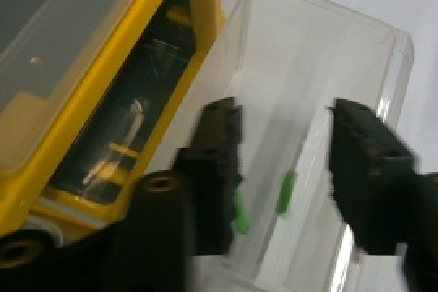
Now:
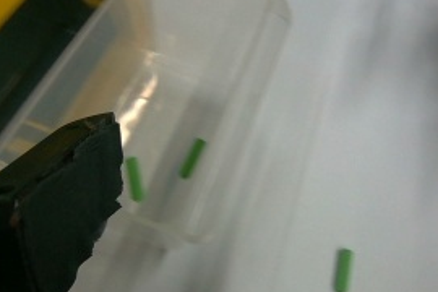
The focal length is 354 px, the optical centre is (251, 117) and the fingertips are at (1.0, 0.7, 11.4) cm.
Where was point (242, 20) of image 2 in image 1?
[351, 50]
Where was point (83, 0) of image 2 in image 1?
[167, 16]
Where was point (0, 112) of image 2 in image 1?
[90, 136]
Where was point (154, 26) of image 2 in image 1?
[245, 46]
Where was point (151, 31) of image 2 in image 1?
[242, 51]
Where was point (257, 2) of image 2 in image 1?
[375, 34]
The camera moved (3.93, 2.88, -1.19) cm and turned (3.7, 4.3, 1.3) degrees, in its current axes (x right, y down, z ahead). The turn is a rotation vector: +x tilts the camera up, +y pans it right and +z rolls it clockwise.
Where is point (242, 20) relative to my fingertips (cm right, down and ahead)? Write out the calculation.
Match in image 1: (351, 50)
Lens distortion: small
Corrected for the turn = (351, 50) rotated by (-3.7, -4.3, -1.3) degrees = (321, 73)
Shift in x = 321 − 242 = 79 px
Pixels from centre = 321 − 251 = 70 px
Depth = (focal length × move right − pixels from centre × move ahead) ÷ shift = (354 × 3.93 − 70 × (-1.19)) ÷ 79 = (1391.22 − (-83.3)) ÷ 79 = 1474.52 ÷ 79 = 18.7 cm
Right of the camera = (x − centre x) × depth ÷ focal length = (242 − 251) × 18.7 ÷ 354 = -0.5 cm
Down from the camera = (y − centre y) × depth ÷ focal length = (20 − 117) × 18.7 ÷ 354 = -5.1 cm
From the fingertips = (right, down, depth) − fingertips = (-0.5, -5.1, 18.7) − (1.0, 0.7, 11.4) = (-1.5, -5.8, 7.3) cm
Between the fingers? no
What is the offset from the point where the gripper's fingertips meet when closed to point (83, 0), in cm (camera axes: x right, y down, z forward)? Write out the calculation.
Match in image 1: (167, 16)
Lens distortion: small
Corrected for the turn = (167, 16) rotated by (-3.7, -4.3, -1.3) degrees = (138, 41)
Shift in x = 138 − 83 = 55 px
Pixels from centre = 138 − 251 = -113 px
Depth = (focal length × move right − pixels from centre × move ahead) ÷ shift = (354 × 3.93 − (-113) × (-1.19)) ÷ 55 = (1391.22 − 134.47) ÷ 55 = 1256.75 ÷ 55 = 22.9 cm
Right of the camera = (x − centre x) × depth ÷ focal length = (83 − 251) × 22.9 ÷ 354 = -10.9 cm
Down from the camera = (y − centre y) × depth ÷ focal length = (0 − 117) × 22.9 ÷ 354 = -7.6 cm
From the fingertips = (right, down, depth) − fingertips = (-10.9, -7.6, 22.9) − (1.0, 0.7, 11.4) = (-11.9, -8.3, 11.5) cm
Between the fingers? no
